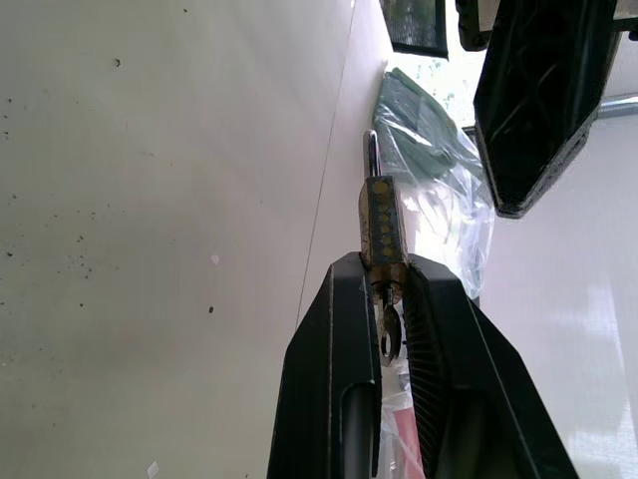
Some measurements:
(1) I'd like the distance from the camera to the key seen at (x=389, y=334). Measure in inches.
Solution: Estimated at 3.4 inches.
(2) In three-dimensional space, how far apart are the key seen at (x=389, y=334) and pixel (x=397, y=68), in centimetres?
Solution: Around 50.9 centimetres, point to point.
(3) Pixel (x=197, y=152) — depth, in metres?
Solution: Estimated at 0.190 metres.
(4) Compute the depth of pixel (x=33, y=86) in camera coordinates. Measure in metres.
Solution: That's 0.122 metres.
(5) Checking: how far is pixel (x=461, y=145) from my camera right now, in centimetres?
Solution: Somewhere near 51.4 centimetres.
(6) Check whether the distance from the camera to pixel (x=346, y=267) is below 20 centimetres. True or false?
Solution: True.
